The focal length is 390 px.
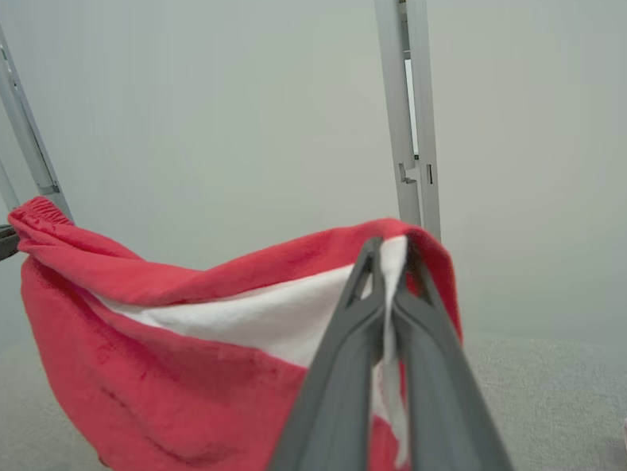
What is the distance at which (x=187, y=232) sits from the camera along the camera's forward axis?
1039 mm

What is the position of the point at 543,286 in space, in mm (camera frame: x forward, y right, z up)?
(640, 404, -91)

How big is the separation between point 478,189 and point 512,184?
5.6 cm

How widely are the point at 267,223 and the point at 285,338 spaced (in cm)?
75.2

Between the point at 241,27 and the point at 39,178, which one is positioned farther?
the point at 39,178

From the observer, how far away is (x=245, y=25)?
28.83 inches

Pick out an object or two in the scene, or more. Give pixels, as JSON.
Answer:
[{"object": "garment", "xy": [185, 362]}]

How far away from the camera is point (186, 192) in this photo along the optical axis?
0.982 meters

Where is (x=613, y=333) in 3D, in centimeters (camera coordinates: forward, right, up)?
(60.7, 51.5, -17.2)

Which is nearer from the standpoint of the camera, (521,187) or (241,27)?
(521,187)

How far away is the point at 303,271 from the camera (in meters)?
0.155

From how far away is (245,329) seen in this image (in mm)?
166

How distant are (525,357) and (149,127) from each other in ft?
2.974

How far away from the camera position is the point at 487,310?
0.713 meters

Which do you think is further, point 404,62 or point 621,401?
point 404,62

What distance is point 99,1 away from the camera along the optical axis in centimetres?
88.1

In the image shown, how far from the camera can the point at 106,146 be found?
105.4cm

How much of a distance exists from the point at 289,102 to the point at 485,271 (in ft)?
1.594
